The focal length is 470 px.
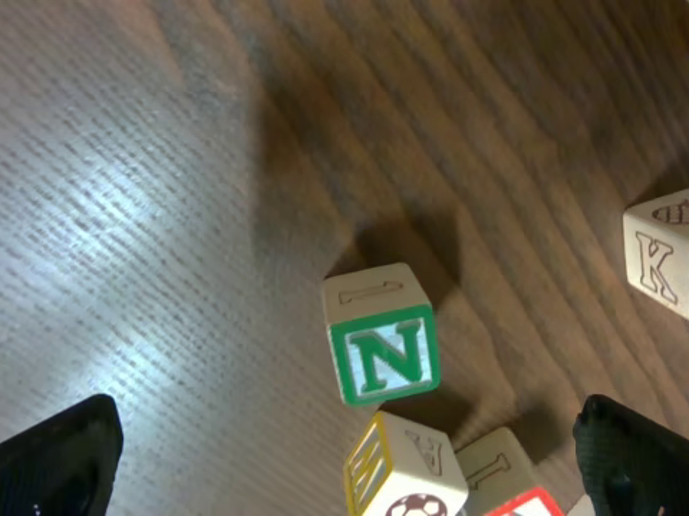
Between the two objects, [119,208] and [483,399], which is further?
[483,399]

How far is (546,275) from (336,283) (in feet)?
0.24

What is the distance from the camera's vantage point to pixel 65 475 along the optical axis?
0.268 ft

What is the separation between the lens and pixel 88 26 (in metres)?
0.12

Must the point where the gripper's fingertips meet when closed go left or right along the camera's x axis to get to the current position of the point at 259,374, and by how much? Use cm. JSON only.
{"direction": "left", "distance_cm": 2.9}

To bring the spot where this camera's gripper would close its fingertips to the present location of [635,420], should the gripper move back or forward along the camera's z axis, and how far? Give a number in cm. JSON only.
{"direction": "back", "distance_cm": 1.7}

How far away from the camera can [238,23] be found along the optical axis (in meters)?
0.12

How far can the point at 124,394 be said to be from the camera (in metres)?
0.16

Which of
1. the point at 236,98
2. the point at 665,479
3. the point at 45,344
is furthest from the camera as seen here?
the point at 45,344

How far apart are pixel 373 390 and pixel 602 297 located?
3.67 inches

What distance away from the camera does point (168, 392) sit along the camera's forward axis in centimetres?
16.4

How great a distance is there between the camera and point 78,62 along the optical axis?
0.12 metres

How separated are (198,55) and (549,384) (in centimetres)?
16.7

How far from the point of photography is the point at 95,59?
125mm

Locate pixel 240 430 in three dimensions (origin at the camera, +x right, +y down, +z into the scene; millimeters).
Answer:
(-39, 64, 173)

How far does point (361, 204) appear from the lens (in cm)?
14.6

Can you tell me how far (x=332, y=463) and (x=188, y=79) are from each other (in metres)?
0.15

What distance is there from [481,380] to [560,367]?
31 millimetres

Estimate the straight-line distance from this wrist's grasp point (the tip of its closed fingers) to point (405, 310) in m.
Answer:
0.04

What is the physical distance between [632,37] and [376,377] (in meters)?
0.12

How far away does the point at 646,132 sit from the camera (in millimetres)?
147

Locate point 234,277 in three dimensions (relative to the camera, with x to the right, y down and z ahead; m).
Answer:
(-0.036, 0.006, 0.151)

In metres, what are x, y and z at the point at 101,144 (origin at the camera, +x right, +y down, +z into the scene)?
(-0.070, -0.033, 0.133)

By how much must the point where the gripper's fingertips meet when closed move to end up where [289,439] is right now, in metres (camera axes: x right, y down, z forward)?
(-0.020, 0.035, 0.082)

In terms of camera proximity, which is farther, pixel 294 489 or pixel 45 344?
pixel 294 489

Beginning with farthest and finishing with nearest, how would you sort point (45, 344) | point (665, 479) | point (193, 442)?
point (193, 442)
point (45, 344)
point (665, 479)
